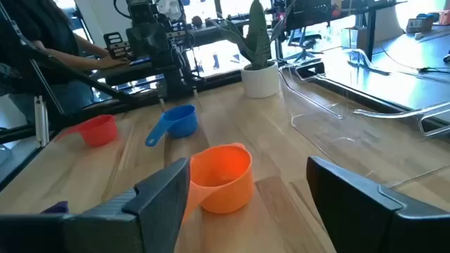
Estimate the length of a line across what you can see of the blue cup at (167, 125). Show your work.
True size ≈ 9.2 cm
Edges: (152, 130), (195, 117)
Size in pixels = √((195 - 152)² + (130 - 117)²) = 45 px
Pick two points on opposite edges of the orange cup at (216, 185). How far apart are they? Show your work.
True size ≈ 8.7 cm
Edges: (210, 147), (221, 213)
Size in pixels = √((221 - 210)² + (213 - 147)²) = 67 px
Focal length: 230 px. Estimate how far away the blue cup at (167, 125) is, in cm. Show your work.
Distance = focal length · true size / size in pixels = 230 · 9.2 / 45 = 47.0 cm
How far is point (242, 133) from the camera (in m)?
0.46
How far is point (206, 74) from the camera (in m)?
0.83
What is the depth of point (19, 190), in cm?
42.3
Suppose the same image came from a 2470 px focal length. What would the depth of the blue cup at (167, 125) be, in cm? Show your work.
Distance = focal length · true size / size in pixels = 2470 · 9.2 / 45 = 505.0 cm
